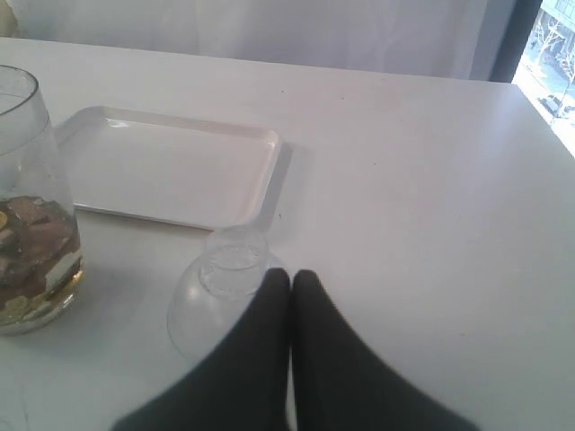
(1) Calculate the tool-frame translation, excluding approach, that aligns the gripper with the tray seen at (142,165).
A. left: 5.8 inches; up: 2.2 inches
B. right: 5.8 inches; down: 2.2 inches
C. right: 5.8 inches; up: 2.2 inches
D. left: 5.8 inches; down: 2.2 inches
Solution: D
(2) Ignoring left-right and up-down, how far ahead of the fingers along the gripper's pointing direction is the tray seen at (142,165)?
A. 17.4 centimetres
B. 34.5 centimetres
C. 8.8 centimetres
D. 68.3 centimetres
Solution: B
